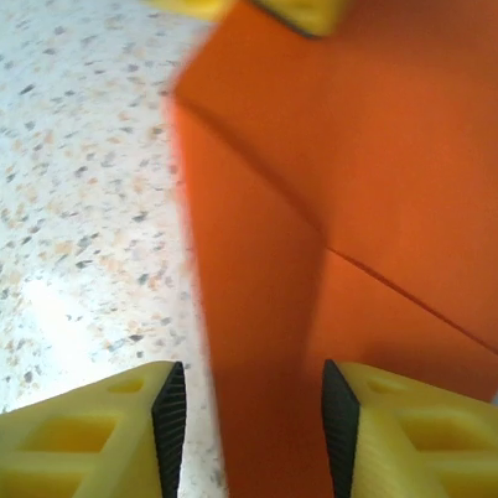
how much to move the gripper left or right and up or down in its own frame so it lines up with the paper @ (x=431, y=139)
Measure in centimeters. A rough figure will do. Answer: right: 4 cm / up: 3 cm
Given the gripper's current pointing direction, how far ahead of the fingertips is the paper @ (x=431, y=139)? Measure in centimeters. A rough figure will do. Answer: 5 cm
